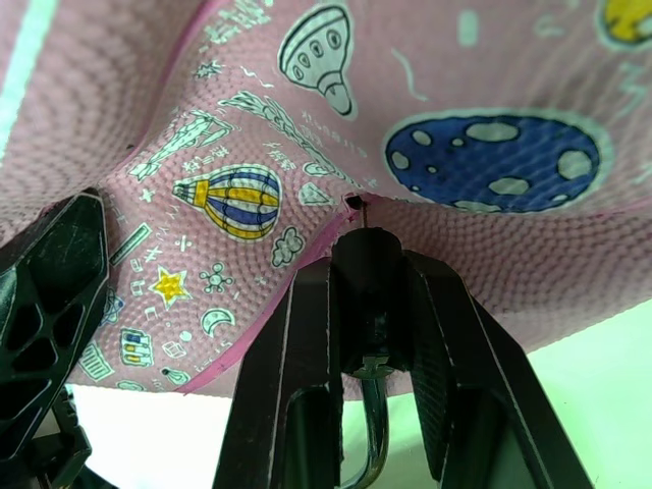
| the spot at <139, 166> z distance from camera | 0.11 m |
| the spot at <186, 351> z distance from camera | 0.12 m |
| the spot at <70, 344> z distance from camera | 0.11 m |
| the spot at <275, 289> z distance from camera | 0.11 m |
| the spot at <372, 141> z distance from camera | 0.06 m |
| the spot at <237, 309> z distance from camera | 0.11 m |
